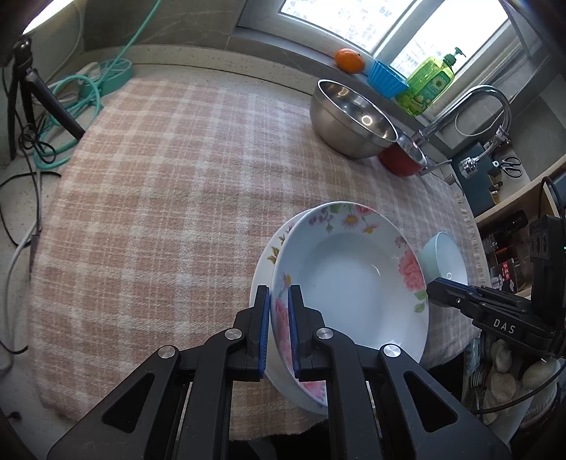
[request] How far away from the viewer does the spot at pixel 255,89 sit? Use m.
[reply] Approx. 0.362 metres.
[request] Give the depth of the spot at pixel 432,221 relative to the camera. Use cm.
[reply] Approx. 36.1 centimetres.
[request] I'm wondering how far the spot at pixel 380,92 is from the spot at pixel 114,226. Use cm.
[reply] Approx. 60.5 centimetres.
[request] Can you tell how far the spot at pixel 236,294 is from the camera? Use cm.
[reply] Approx. 17.6 centimetres.
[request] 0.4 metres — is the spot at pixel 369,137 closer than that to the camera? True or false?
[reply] True.
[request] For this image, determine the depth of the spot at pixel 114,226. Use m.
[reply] Approx. 0.153 metres.
